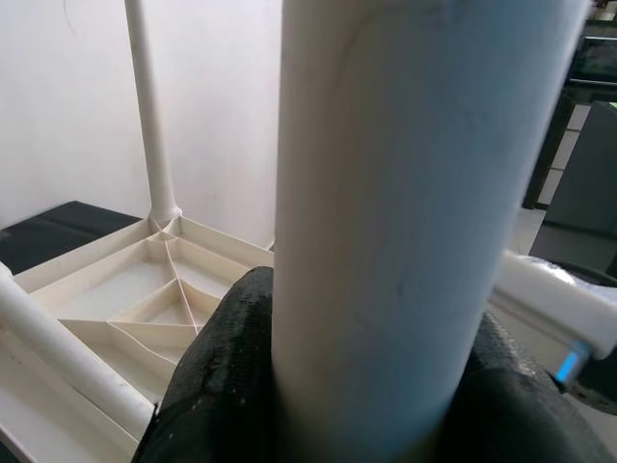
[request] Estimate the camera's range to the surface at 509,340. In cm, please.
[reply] 6.3 centimeters
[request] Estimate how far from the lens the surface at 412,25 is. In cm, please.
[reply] 4.6 centimeters
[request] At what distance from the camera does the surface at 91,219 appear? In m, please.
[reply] 0.692 meters
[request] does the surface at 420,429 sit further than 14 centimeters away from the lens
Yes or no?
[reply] no
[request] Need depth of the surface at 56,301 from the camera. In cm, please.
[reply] 46.9 centimeters
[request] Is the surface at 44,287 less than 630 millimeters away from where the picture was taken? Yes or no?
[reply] yes
